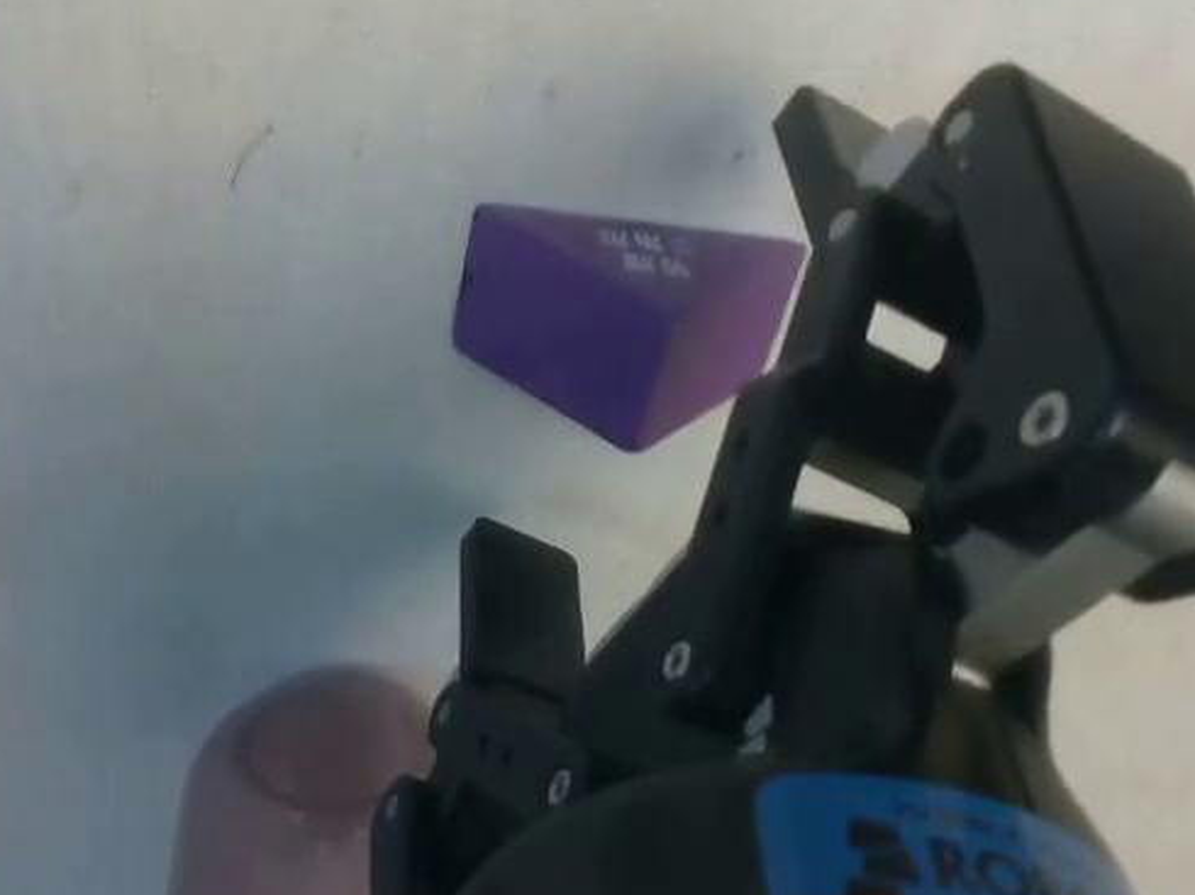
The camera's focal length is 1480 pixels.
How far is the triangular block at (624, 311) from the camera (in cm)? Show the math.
True span ≈ 3.6 cm
Edge pixels: (606, 439), (637, 224)
Apparent span = √((637 − 606)² + (439 − 224)²) = 217 px
Depth = focal length × true span / apparent span = 1480 × 3.6 / 217 = 24.6 cm
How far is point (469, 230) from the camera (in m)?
0.252
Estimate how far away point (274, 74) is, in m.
0.234
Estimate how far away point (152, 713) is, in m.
0.323
